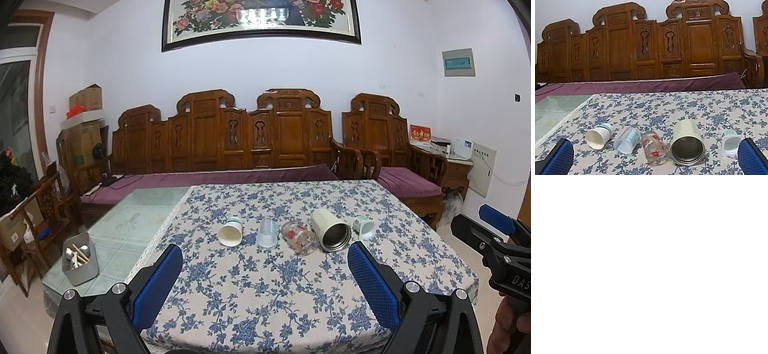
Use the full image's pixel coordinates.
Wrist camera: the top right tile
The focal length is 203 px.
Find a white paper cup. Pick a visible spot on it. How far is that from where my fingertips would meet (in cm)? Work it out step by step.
Where the fingertips would meet: pixel (657, 140), depth ≈ 12.9 cm
White paper cup: pixel (598, 136), depth ≈ 59.8 cm
Forward = object depth − fingertip depth = 59.8 − 12.9 = 46.9 cm
Right of the fingertips ≈ -17.9 cm
Down from the fingertips ≈ 12.5 cm
Total distance = √(forward² + right² + down²) = √(46.9² + (-17.9)² + 12.5²) = 51.7 cm
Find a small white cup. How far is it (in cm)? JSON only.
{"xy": [731, 142], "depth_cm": 49.9}
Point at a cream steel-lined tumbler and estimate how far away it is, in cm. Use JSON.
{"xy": [687, 142], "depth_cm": 51.0}
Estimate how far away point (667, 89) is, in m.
1.384
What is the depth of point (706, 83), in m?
1.397
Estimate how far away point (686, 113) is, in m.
0.778
